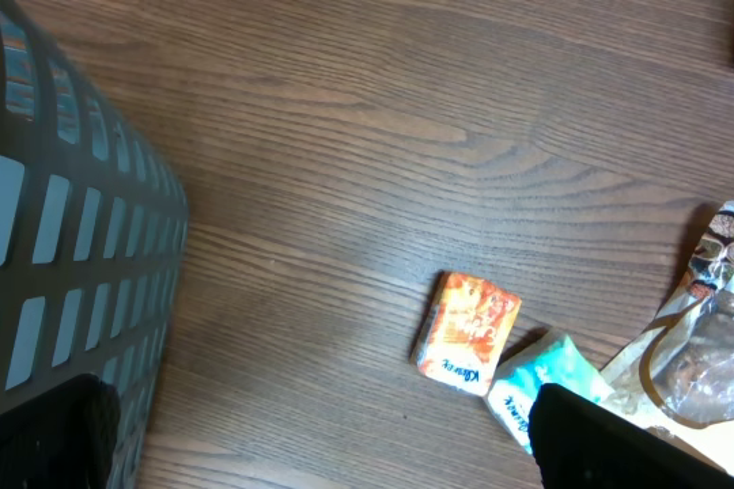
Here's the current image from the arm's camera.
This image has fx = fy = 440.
Side to side, the width of the orange pack at column 473, row 310 is about 0.05 metres.
The maximum extent of the orange pack at column 473, row 310 is roughly 0.08 metres.
Relative to the camera, the orange pack at column 473, row 310 sits at a depth of 0.31 metres.
